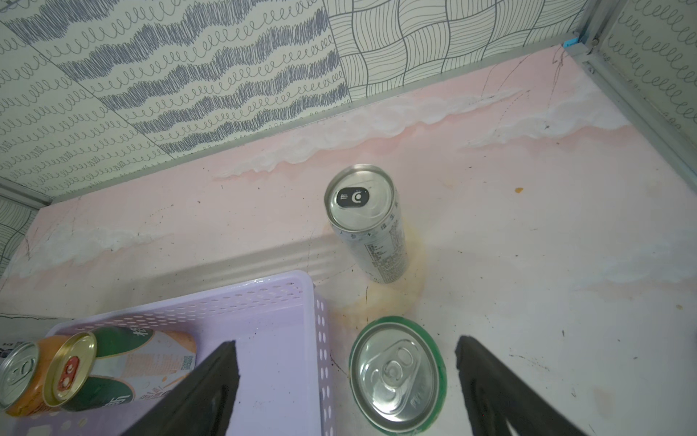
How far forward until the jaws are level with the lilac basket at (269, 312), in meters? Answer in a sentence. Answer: Counting only the direction the gripper points, the lilac basket at (269, 312) is ahead of the jaw tips by 0.161 m.
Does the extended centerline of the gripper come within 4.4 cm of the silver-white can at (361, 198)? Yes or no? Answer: Yes.
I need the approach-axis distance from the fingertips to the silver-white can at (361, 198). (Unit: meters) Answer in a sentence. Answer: Counting only the direction the gripper points, the silver-white can at (361, 198) is ahead of the jaw tips by 0.103 m.
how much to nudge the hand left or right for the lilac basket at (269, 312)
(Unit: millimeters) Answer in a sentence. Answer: The lateral move that lines the hand up with the lilac basket at (269, 312) is 98 mm to the left.
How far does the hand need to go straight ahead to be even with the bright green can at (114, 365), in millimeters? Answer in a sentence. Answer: Along where the gripper points, the separation between its tips and the bright green can at (114, 365) is 77 mm.
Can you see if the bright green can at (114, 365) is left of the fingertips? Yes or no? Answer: Yes.
